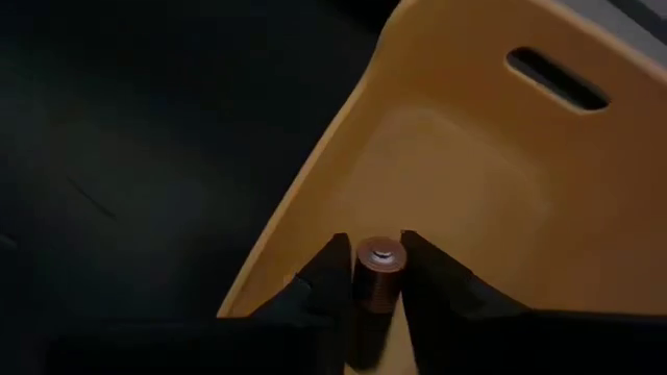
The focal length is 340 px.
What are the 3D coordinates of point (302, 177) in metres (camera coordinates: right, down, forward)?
(-0.010, -0.003, 0.100)

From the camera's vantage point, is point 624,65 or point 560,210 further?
point 560,210

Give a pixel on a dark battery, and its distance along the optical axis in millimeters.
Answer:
(375, 273), 90 millimeters

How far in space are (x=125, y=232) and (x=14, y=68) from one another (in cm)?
7.9

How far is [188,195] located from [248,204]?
0.024 meters

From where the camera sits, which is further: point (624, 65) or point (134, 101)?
point (134, 101)

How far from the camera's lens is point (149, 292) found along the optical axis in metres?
0.132

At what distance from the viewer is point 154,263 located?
13.3 centimetres

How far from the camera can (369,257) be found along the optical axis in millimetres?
93

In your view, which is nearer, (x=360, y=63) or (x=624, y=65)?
(x=624, y=65)

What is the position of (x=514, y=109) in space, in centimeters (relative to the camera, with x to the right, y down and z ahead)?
(6.4, -2.8, 12.1)

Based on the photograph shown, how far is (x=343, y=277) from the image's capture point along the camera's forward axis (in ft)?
0.259

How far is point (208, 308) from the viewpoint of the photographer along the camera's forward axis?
0.133 m

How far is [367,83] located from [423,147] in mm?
51

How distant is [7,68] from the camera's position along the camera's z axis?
13.3 centimetres

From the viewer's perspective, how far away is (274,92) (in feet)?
0.468

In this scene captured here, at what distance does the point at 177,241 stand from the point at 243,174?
0.037m

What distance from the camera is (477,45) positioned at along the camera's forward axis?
102 millimetres
